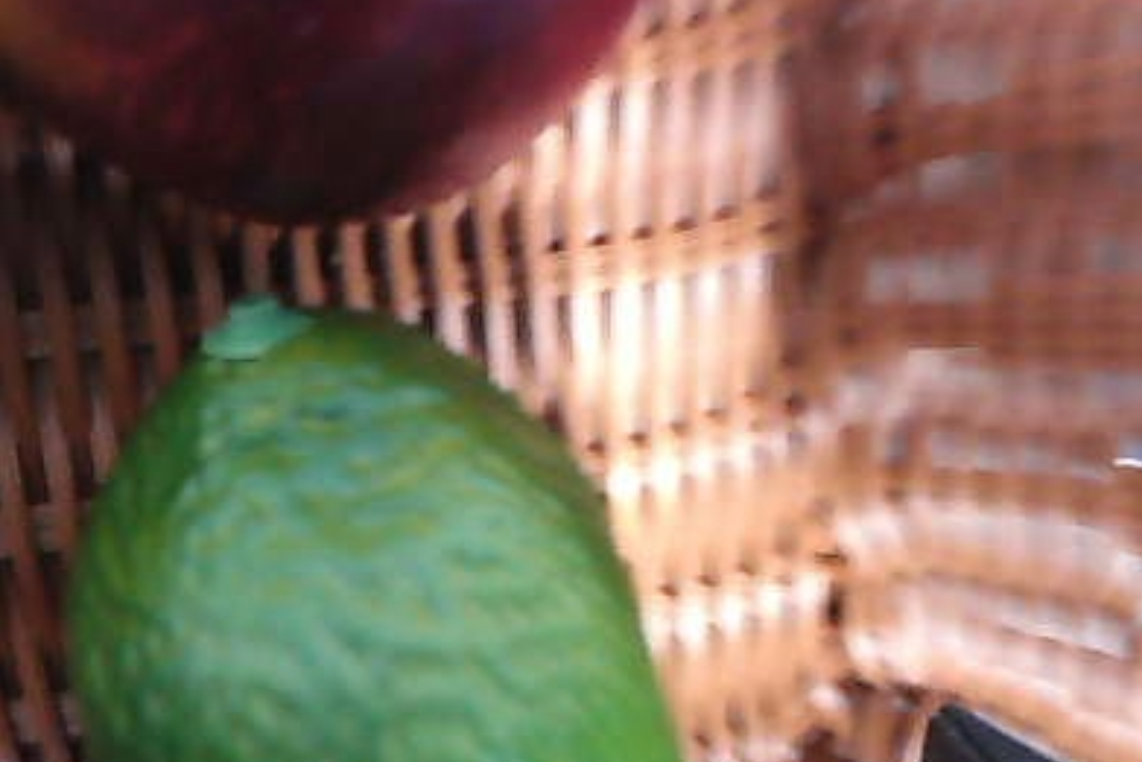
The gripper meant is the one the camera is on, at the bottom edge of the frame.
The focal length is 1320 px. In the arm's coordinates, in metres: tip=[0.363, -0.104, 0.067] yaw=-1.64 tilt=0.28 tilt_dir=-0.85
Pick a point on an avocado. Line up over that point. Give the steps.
Avocado: at (392, 740)
Spot straight below the gripper: (450, 752)
Error right in the picture: about -0.009 m
Error up in the picture: about 0.009 m
Picture right, in the arm's axes = (cos(yaw), sin(yaw)) = (cos(-1.64), sin(-1.64)) = (-0.069, -0.998)
Picture up, in the arm's axes = (-sin(yaw), cos(yaw)) = (0.998, -0.069)
Move = error right * picture right + error up * picture up = -0.009 * (-0.069, -0.998) + 0.009 * (0.998, -0.069) = (0.010, 0.008) m
Goal = tip + move = (0.363, -0.104) + (0.010, 0.008) = (0.373, -0.096) m
Length of the move = sqrt(0.010^2 + 0.008^2) = 0.013 m
Lined up before moving (within 0.02 m)? 0.013 < 0.02, so yes
